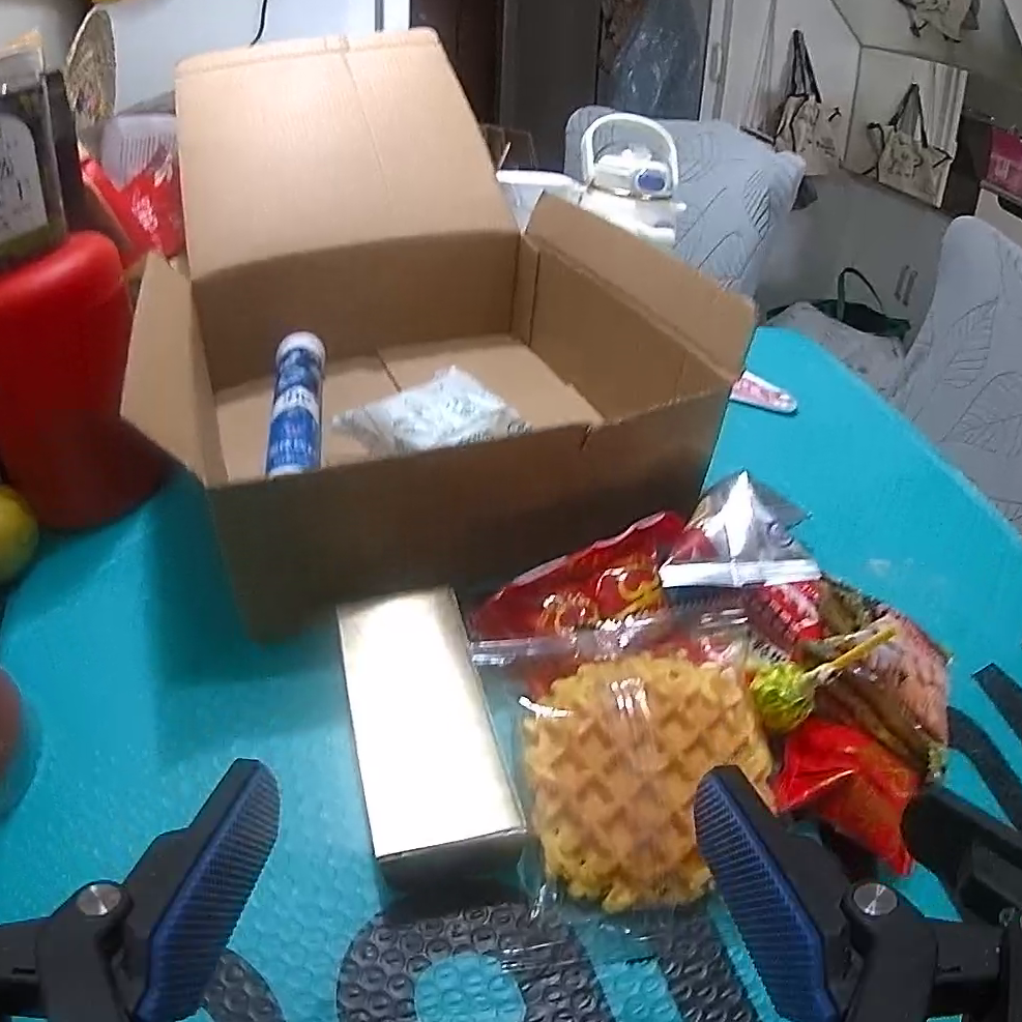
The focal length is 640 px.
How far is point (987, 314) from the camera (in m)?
0.50
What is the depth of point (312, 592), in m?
0.25
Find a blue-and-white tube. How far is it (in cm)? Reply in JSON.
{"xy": [294, 406], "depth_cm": 33.1}
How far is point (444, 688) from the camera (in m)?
0.20
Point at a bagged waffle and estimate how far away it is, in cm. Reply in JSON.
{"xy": [628, 786], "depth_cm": 18.7}
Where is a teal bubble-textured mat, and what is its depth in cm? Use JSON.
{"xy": [150, 621], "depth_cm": 27.0}
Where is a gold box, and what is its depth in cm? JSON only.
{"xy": [426, 734], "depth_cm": 19.2}
